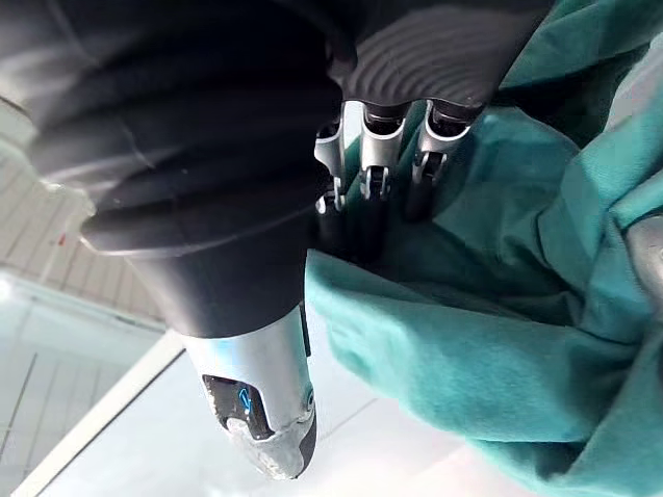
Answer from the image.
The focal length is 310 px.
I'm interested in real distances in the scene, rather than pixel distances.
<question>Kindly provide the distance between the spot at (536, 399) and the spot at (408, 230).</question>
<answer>7.2 cm</answer>
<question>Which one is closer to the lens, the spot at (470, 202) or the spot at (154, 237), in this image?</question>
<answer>The spot at (154, 237)</answer>
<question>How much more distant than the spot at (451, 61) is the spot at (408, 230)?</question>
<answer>5.8 cm</answer>
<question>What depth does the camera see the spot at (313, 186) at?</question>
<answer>6.3 cm</answer>
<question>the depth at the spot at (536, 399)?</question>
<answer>7.6 cm</answer>
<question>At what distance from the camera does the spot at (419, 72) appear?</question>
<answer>7.5 cm</answer>
